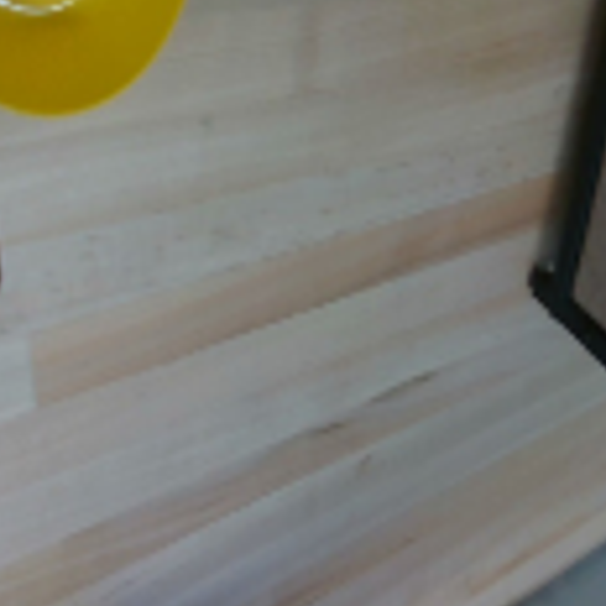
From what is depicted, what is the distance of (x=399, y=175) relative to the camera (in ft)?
1.331

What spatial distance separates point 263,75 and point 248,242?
7.1cm

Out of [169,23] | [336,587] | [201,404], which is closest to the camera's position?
[169,23]

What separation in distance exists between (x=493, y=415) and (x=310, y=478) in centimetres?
19.8

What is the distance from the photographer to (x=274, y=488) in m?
0.454

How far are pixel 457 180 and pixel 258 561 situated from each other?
249 mm

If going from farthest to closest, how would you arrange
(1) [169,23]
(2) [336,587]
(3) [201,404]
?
(2) [336,587] > (3) [201,404] > (1) [169,23]

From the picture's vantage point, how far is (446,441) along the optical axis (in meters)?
0.548

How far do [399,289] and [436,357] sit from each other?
0.073 meters

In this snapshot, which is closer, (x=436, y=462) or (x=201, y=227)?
(x=201, y=227)

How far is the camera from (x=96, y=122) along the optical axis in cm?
30.1

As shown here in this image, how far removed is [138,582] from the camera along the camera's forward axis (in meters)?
0.412

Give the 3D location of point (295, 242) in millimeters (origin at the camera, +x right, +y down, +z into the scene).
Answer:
(-5, -27, 384)

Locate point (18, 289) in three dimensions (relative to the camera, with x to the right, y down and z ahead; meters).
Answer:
(-0.134, -0.005, 0.309)

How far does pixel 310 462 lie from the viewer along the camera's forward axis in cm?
46.4

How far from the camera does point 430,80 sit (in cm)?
39.1

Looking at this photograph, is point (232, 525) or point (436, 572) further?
point (436, 572)

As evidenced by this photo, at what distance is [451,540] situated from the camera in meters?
0.614

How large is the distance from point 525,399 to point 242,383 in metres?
0.310

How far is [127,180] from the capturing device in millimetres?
316

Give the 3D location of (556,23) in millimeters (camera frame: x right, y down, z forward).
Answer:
(167, -138, 427)

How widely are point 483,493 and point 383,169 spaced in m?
0.315

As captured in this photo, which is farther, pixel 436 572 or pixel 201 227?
pixel 436 572
